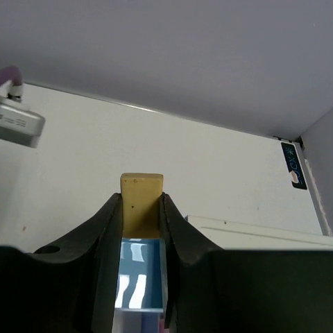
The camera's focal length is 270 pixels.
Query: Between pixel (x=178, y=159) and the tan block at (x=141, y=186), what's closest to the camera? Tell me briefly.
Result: The closer one is the tan block at (x=141, y=186).
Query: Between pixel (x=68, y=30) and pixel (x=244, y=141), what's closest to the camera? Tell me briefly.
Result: The closer one is pixel (x=68, y=30).
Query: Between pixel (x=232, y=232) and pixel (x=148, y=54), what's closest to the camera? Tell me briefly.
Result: The closer one is pixel (x=232, y=232).
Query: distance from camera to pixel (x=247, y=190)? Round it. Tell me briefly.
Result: Somewhere near 0.49 meters.
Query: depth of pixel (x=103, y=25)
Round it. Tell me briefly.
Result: It's about 0.43 meters away.
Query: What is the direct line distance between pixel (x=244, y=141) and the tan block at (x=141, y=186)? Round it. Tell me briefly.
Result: The distance is about 0.45 meters.
